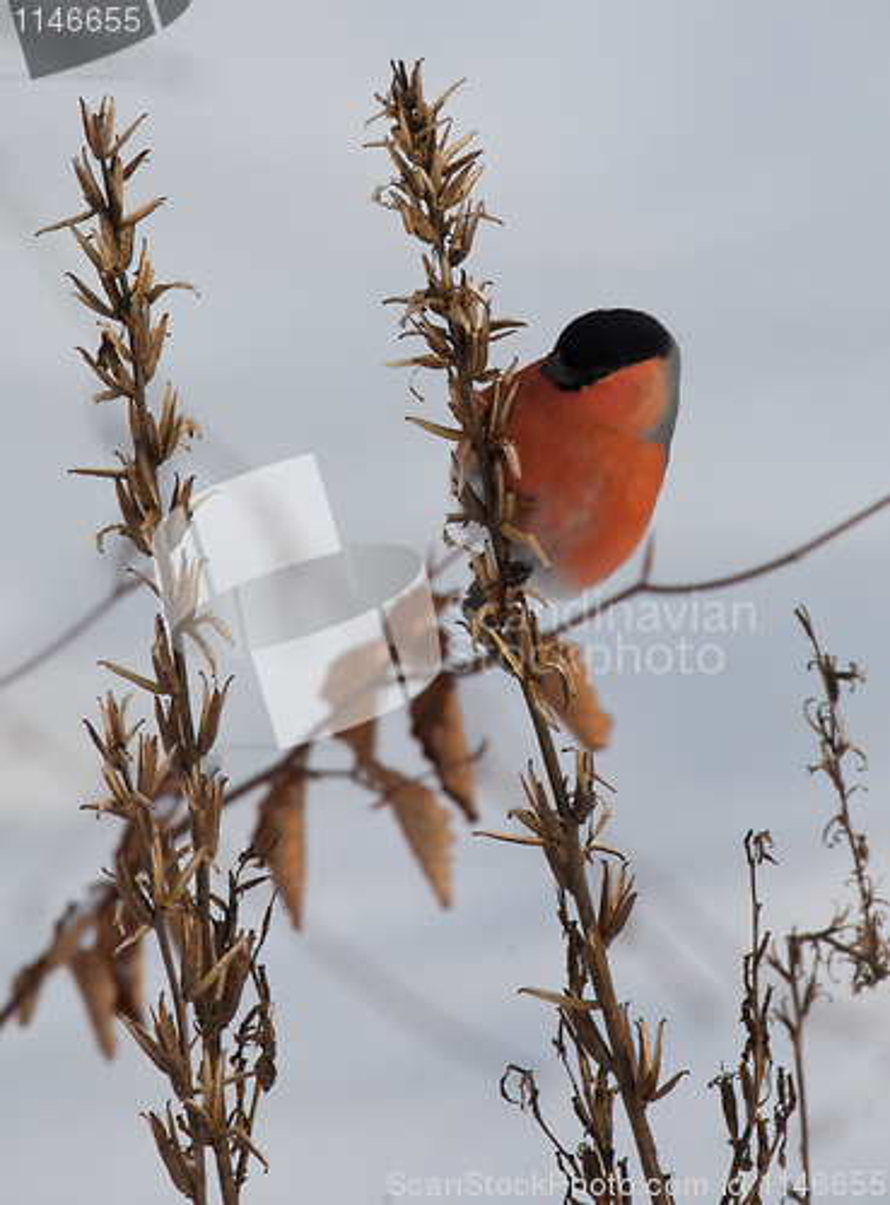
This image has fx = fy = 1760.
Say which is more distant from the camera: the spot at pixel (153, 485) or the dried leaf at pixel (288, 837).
dried leaf at pixel (288, 837)
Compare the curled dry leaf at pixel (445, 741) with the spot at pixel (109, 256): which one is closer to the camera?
spot at pixel (109, 256)
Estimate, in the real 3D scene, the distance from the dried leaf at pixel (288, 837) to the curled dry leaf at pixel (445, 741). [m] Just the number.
0.063
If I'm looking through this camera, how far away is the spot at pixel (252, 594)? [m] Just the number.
0.516
